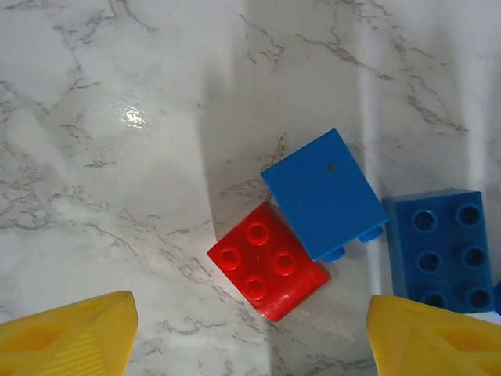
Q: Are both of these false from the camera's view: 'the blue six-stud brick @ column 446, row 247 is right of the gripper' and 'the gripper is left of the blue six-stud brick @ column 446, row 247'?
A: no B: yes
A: A: no
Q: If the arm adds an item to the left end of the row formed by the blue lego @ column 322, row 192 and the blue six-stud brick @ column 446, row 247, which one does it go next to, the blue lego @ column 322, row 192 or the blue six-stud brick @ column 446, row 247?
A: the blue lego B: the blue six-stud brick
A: A: the blue lego
